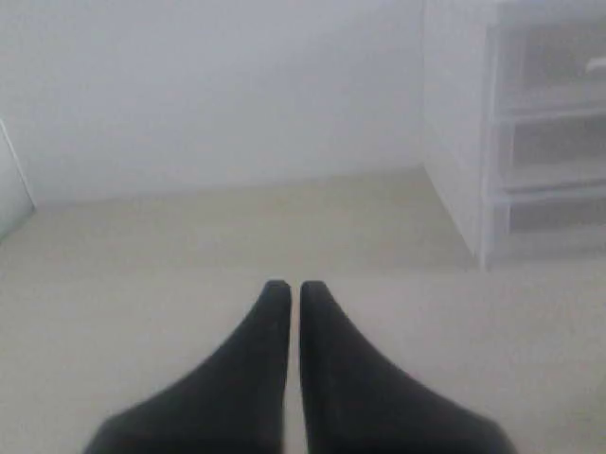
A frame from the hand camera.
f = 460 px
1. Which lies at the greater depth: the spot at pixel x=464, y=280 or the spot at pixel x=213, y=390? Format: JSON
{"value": "spot at pixel x=464, y=280"}
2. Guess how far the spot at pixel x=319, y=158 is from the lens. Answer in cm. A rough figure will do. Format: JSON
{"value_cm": 67}
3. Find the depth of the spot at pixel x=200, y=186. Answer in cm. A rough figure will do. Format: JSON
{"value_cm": 71}
